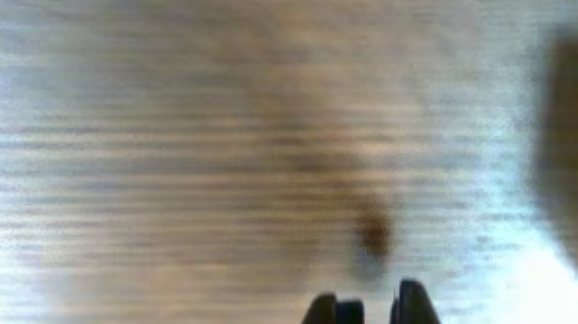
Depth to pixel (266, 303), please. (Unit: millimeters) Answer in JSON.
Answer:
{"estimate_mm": 107}
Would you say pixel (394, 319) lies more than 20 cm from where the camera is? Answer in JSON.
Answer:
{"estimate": false}
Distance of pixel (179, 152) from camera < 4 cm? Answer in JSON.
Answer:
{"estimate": false}
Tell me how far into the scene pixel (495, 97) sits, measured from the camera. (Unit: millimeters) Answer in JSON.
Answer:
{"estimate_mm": 83}
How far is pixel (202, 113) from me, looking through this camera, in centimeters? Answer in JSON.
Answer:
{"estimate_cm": 8.5}
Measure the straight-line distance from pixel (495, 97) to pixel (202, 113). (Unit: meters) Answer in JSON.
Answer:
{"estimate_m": 0.040}
